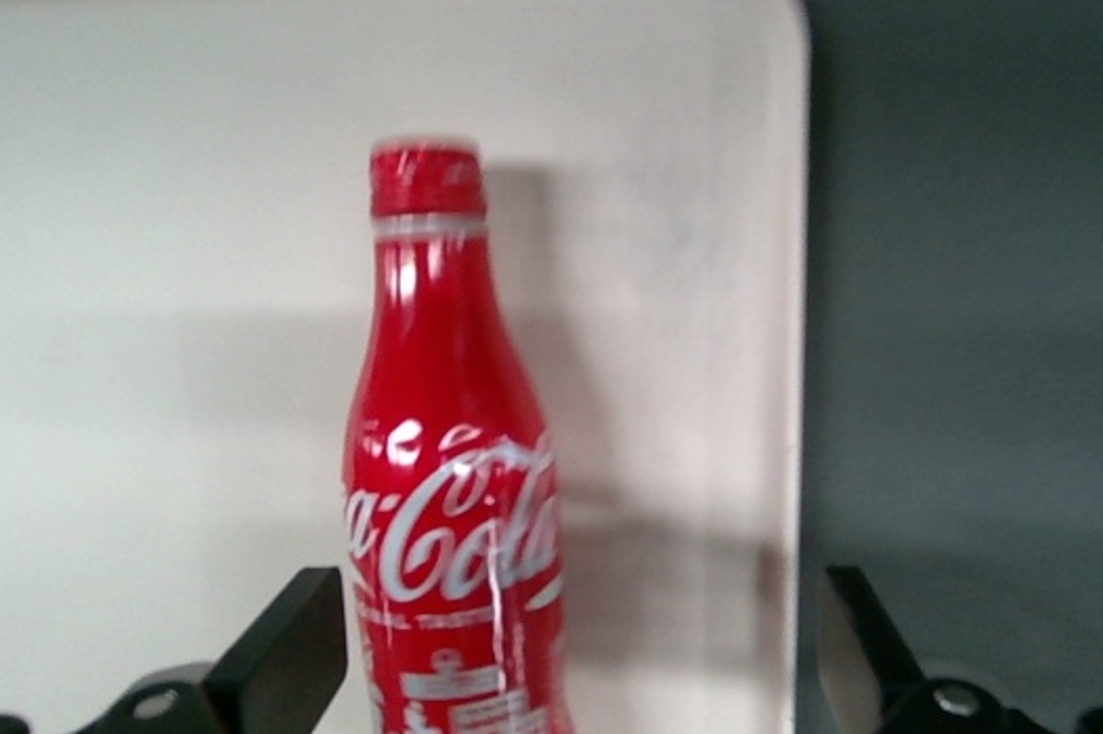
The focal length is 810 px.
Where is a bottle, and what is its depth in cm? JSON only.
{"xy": [449, 462], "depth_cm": 16.6}
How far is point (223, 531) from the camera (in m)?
0.247
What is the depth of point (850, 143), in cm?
21.2
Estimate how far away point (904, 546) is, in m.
0.216
